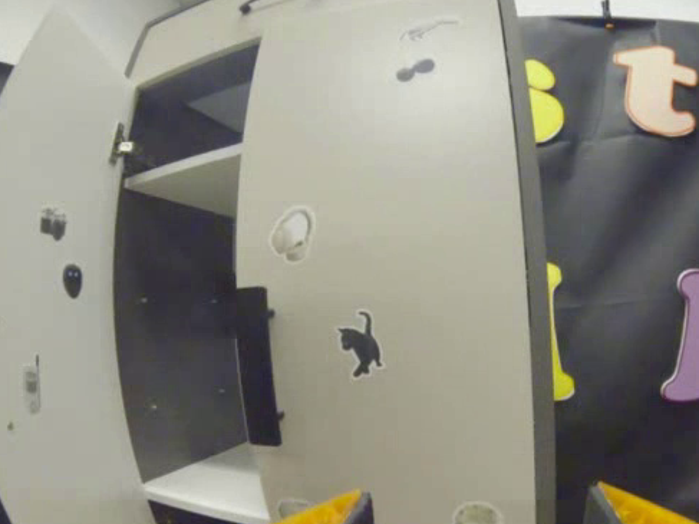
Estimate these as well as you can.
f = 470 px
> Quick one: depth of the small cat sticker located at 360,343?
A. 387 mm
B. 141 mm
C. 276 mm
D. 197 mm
A.
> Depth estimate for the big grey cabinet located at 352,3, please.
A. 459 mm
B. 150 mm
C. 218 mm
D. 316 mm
A.
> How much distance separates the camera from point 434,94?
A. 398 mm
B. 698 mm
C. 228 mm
A.
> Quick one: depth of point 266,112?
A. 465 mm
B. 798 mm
A.
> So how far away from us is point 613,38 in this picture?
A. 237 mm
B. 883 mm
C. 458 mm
B.
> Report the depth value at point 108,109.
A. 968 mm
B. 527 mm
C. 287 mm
B.
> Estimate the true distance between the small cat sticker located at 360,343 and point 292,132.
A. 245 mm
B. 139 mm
A.
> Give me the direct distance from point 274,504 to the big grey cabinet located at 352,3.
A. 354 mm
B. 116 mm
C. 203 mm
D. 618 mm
D.
